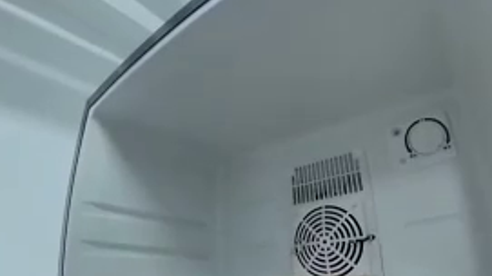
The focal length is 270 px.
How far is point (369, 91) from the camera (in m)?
0.261
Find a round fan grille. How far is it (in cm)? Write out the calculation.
Pixel: (327, 238)
Edge pixels: (296, 229), (360, 256)
Span in pixels = √((360 − 296)² + (256 − 229)²) = 69 px
Real span ≈ 7.9 cm
Distance = focal length × real span ÷ span in pixels = 270 × 7.9 ÷ 69 = 30.9 cm
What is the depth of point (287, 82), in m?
0.252
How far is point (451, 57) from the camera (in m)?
0.202
